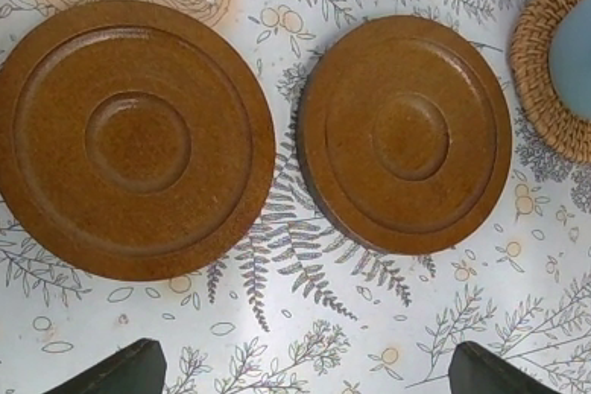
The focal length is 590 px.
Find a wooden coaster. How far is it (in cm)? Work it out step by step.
Pixel: (131, 139)
Opposite edges: (130, 2), (130, 279)
Size in the image = 279 - 2 = 277 px
Physical size ~ 10.6 cm
Distance = focal length * physical size / size in the image = 590 * 10.6 / 277 = 22.6 cm
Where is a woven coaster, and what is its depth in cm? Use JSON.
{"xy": [584, 140], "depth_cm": 31.3}
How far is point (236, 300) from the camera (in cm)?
25.8
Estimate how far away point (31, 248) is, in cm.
22.8
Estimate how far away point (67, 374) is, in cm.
23.6
